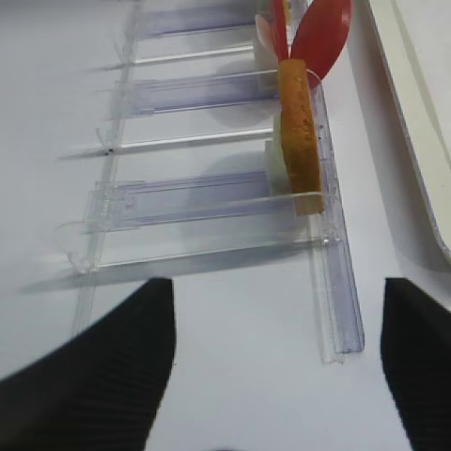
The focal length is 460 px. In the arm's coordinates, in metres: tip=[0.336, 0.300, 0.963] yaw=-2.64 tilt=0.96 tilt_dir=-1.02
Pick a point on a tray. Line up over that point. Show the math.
Tray: at (427, 169)
Where the gripper would land: (299, 421)
Offset right in the image ≈ 0.098 m
Offset up in the image ≈ 0.160 m
Image right, in the arm's axes = (cos(yaw), sin(yaw)) = (cos(-2.64), sin(-2.64)) = (-0.877, -0.481)
Image up, in the arm's axes = (-sin(yaw), cos(yaw)) = (0.481, -0.877)
Move = offset right × image right + offset up × image up = 0.098 × (-0.877, -0.481) + 0.160 × (0.481, -0.877) = (-0.009, -0.187) m
New position = tip + move = (0.336, 0.300) + (-0.009, -0.187) = (0.327, 0.113) m
Length of the move = √((-0.009)² + (-0.187)²) = 0.187 m
Lined up to begin with (within 0.02 m)? 0.187 ≥ 0.02, so no
